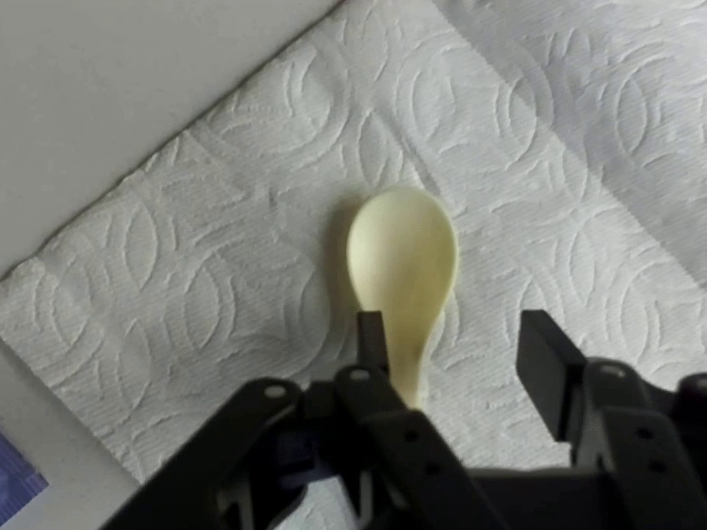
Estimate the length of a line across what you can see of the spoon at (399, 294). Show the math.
Actual size ≈ 3.2 cm
Opposite edges: (349, 282), (444, 306)
Apparent size = √((444 - 349)² + (306 - 282)²) = 98 px
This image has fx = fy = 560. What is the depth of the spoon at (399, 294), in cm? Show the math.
Depth = focal length × actual size / apparent size = 560 × 3.2 / 98 = 18.3 cm
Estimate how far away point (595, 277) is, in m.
0.199
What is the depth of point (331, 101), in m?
0.193
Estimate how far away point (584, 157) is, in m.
0.203
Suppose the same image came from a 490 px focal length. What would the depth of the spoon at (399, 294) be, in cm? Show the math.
Depth = focal length × actual size / apparent size = 490 × 3.2 / 98 = 16.0 cm
